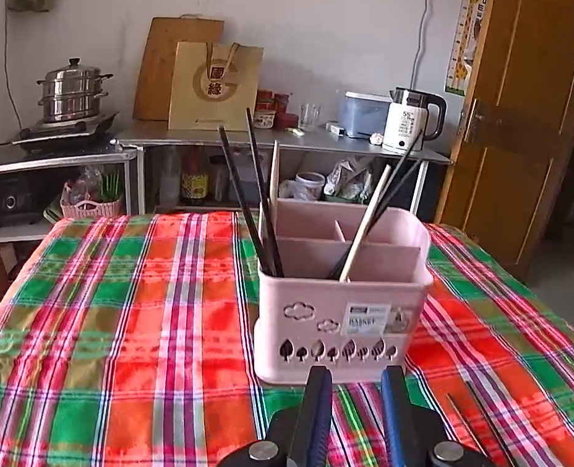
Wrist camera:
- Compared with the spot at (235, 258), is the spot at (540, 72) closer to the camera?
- Nope.
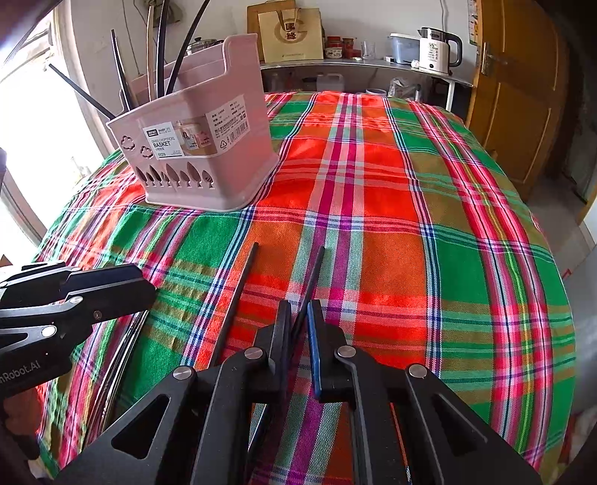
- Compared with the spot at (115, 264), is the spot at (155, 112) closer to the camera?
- Yep.
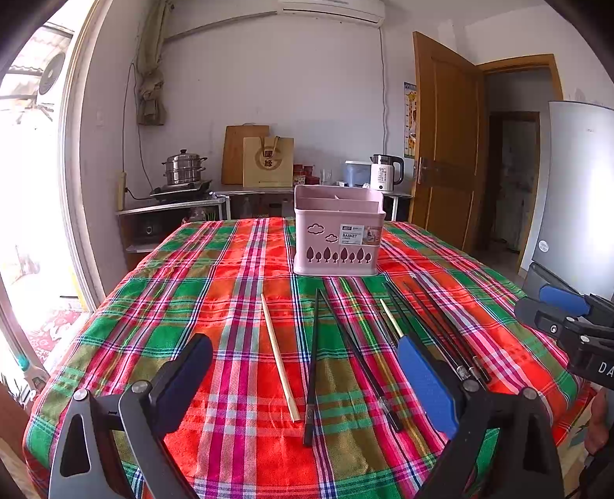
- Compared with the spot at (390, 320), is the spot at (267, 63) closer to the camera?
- Nope.
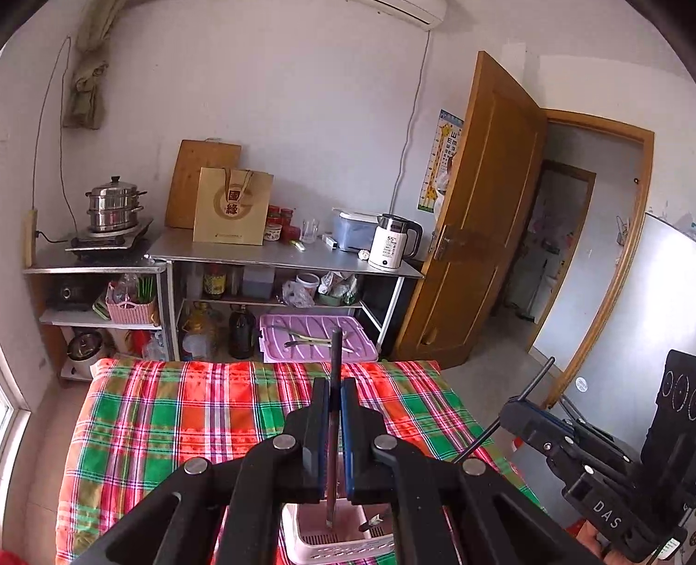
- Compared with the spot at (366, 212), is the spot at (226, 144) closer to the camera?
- Yep.
